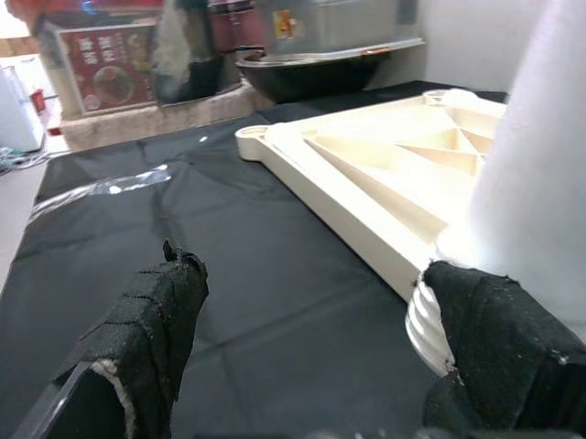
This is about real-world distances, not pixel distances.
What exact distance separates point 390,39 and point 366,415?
2.542 ft

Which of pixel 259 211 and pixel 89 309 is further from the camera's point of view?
pixel 259 211

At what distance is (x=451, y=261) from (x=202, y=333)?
0.179 m

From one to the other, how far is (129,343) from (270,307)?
0.652 ft

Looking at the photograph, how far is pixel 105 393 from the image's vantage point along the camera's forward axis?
0.060m

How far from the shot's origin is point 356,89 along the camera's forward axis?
81.2cm

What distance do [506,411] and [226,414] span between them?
0.519 feet

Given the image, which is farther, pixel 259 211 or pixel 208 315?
pixel 259 211

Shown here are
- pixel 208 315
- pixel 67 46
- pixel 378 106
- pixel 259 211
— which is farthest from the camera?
pixel 67 46

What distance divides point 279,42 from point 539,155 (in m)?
0.839

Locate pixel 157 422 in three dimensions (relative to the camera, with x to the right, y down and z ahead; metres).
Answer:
(-0.028, 0.040, 0.073)

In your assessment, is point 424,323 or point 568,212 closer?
point 568,212

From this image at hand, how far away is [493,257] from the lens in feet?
0.354

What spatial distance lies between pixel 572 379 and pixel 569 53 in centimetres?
7.0

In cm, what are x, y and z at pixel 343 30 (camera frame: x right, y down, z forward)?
(9.2, -37.1, 72.5)

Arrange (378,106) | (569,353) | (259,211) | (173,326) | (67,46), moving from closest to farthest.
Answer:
(569,353), (173,326), (259,211), (378,106), (67,46)

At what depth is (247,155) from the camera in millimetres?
518

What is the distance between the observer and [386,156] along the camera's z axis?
0.421 m

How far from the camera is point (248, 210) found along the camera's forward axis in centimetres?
38.5

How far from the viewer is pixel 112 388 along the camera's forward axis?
0.062 meters

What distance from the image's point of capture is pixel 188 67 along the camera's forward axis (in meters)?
0.946

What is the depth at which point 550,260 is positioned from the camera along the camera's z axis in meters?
0.096

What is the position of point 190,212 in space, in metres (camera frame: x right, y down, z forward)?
(-0.111, -0.007, 0.390)
